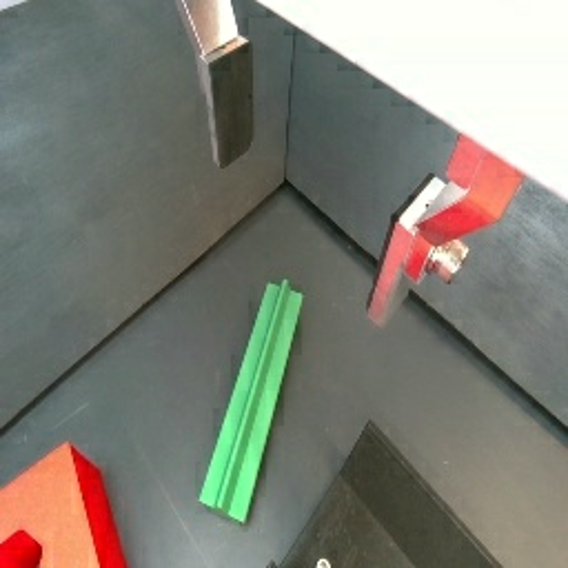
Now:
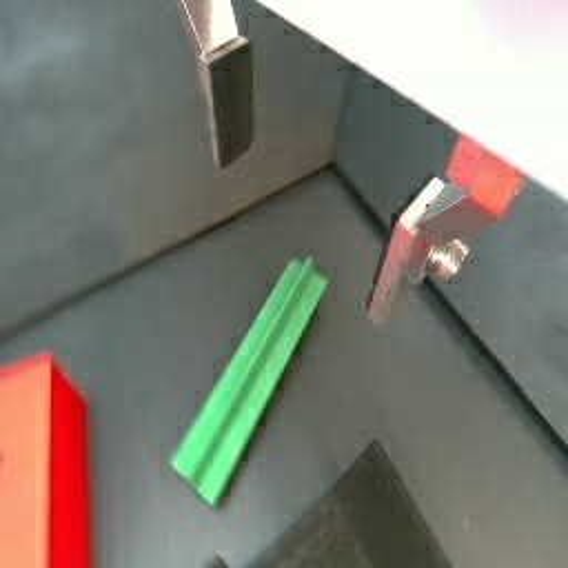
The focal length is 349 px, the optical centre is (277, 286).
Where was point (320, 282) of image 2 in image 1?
[297, 298]
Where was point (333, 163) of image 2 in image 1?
[286, 181]
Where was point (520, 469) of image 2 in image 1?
[479, 406]
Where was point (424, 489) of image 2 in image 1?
[411, 447]
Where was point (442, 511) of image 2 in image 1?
[428, 460]
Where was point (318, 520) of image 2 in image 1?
[333, 502]
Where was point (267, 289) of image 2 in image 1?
[249, 314]
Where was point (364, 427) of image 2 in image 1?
[355, 411]
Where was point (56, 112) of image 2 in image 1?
[20, 199]
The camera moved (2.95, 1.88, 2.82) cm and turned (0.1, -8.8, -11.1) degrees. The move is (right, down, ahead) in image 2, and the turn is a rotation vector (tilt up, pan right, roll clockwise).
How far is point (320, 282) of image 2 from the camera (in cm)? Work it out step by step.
In image 1: (297, 298)
Lens distortion: small
Without the rotation = (297, 298) rotated by (-0.1, 8.8, 11.1) degrees = (349, 308)
Parallax in x = 349 − 320 = 29 px
Pixels from centre = 349 − 277 = 72 px
Depth = (focal length × move right − pixels from centre × move ahead) ÷ parallax = (349 × 2.95 − 72 × 2.82) ÷ 29 = (1029.55 − 203.04) ÷ 29 = 826.51 ÷ 29 = 28.5 cm
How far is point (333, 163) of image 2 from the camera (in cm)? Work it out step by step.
In image 1: (286, 181)
Lens distortion: small, but non-square pixels can throw off triangulation
Depth by eye ≈ 37.6 cm
